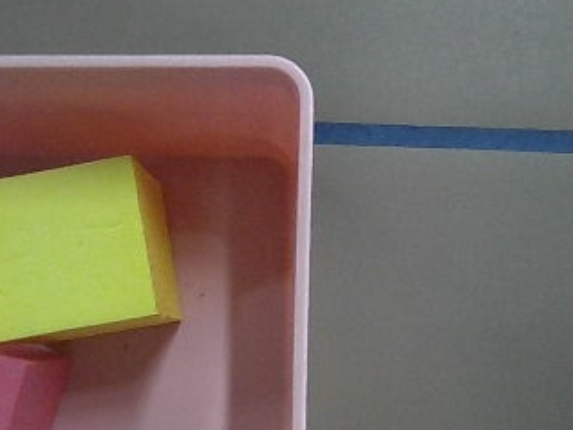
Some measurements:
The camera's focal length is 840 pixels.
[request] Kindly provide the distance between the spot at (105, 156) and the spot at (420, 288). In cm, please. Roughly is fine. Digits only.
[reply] 15
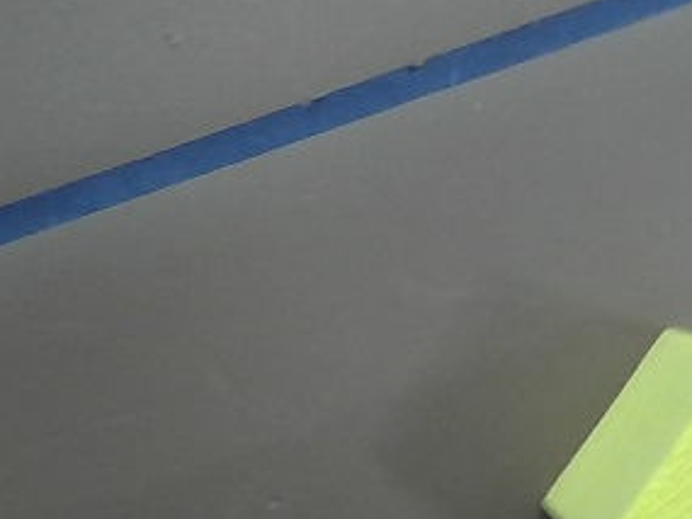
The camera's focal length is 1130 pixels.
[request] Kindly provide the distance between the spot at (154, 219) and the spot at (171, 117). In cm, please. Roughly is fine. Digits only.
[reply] 3
